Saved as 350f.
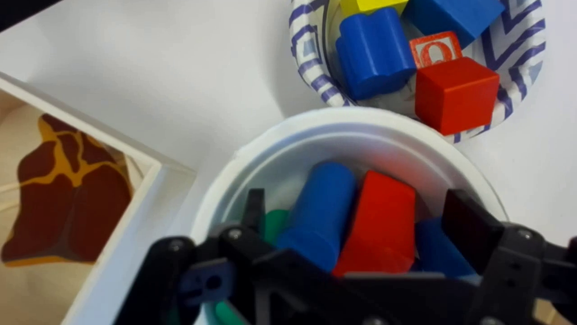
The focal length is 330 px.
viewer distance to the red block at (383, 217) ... 6.2 in
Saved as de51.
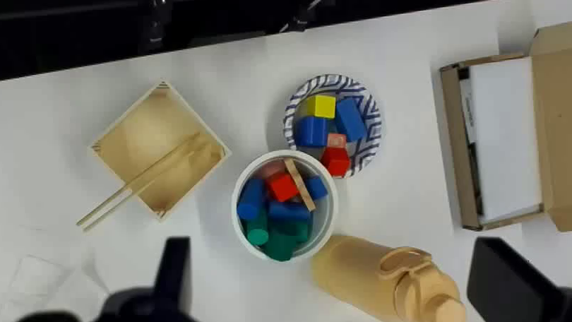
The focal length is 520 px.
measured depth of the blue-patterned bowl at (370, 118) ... 31.0 in
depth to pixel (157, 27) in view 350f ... 8.9 in
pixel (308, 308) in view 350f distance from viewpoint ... 3.1 in
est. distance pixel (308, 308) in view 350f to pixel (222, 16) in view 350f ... 8.2 in
